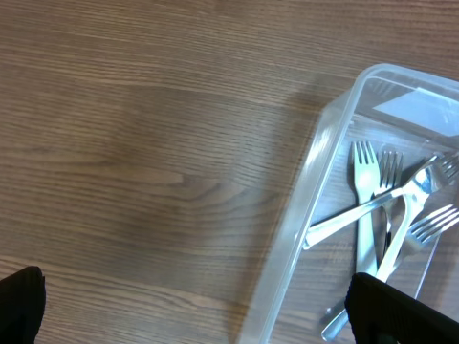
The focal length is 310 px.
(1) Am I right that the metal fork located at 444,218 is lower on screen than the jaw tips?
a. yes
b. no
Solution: b.
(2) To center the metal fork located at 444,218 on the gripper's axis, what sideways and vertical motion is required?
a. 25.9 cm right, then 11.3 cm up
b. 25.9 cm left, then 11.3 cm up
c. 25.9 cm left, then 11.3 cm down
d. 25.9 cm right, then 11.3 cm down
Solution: d.
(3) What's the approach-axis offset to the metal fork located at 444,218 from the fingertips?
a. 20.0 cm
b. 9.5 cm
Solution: a.
